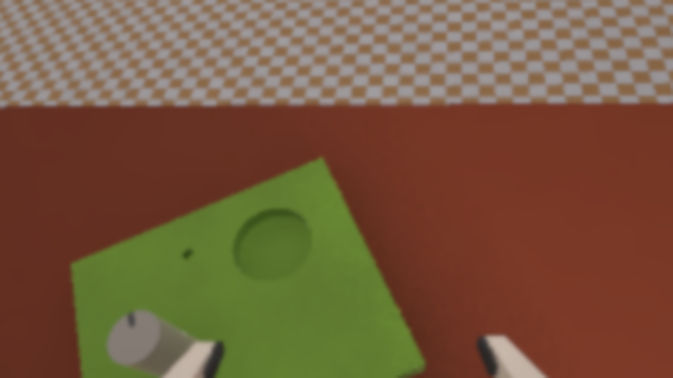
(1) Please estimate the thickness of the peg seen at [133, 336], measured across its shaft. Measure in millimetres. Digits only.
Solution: 23
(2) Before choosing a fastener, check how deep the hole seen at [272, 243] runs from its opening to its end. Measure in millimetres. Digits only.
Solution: 10
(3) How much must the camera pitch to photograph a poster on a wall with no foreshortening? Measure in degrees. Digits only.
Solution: 56
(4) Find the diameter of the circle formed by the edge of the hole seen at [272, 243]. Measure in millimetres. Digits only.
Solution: 48
